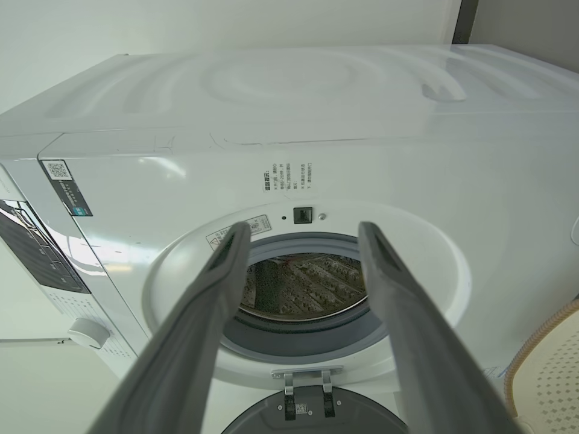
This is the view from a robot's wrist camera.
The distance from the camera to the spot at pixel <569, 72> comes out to 46.6 centimeters.
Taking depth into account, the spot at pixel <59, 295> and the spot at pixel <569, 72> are 87.1 centimeters apart.
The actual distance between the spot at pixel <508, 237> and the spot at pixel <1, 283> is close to 156.2 centimeters.
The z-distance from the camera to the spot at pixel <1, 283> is 110.8 centimeters.
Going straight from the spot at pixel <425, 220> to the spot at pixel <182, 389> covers 32.9 centimeters.
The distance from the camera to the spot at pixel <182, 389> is 6.3 centimeters.
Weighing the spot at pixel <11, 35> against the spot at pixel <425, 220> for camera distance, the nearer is the spot at pixel <425, 220>.
